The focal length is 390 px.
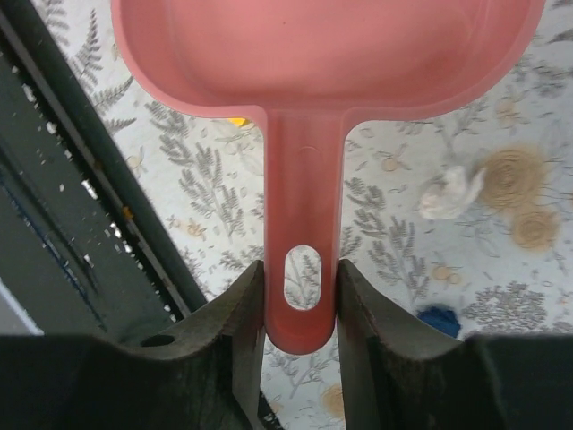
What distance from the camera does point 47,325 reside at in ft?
1.099

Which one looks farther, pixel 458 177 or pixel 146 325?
pixel 146 325

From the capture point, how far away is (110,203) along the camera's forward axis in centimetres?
29.5

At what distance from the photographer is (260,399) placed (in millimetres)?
339

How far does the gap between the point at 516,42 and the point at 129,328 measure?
32.8 cm

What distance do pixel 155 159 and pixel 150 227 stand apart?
0.177ft

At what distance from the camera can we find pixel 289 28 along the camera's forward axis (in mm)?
144

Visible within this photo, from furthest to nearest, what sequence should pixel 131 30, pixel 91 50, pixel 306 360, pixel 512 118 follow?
pixel 306 360 → pixel 91 50 → pixel 512 118 → pixel 131 30

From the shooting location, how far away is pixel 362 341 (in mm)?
71

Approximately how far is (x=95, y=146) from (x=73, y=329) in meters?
0.160

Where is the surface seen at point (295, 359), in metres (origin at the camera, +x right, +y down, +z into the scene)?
(0.007, 0.120, 0.319)

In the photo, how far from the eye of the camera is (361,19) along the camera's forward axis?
141 mm

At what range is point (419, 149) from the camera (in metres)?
0.248

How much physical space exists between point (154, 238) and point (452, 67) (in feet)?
0.789

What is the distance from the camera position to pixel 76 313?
326 mm

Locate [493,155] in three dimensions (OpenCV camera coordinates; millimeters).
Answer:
(133, -38, 243)

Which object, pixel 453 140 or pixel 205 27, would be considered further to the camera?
pixel 453 140
